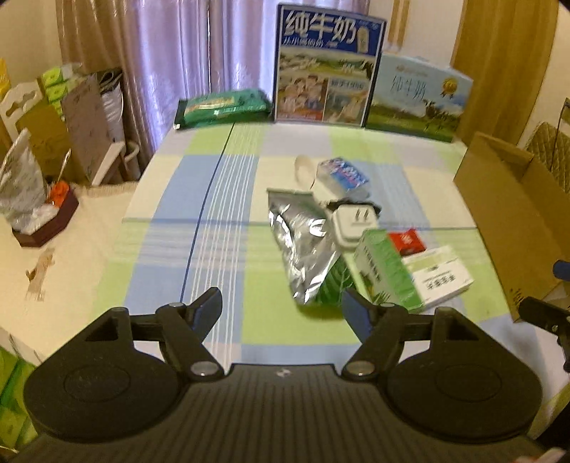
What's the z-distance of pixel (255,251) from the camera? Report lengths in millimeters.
About 344 millimeters from the camera.

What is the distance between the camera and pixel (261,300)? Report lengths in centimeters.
The depth is 29.8 centimeters.

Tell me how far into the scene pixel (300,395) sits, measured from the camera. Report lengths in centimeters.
Its depth is about 5.1 centimeters.

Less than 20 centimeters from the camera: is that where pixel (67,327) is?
nope

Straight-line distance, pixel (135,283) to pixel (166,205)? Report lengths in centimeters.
It comes to 14.0 centimeters.

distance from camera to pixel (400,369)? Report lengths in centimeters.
It's about 5.6 centimeters away.

